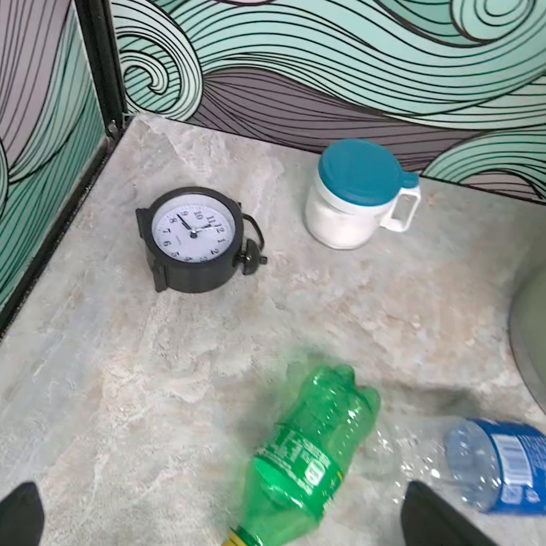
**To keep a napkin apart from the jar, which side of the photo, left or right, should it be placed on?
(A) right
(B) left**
(B) left

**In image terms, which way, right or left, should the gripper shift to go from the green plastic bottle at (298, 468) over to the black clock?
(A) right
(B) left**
(B) left

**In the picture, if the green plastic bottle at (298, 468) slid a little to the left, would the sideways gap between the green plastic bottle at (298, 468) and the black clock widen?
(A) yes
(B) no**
(B) no

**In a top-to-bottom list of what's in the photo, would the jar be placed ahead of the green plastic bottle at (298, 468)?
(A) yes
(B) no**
(A) yes

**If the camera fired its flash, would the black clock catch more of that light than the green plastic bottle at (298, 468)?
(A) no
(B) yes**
(A) no

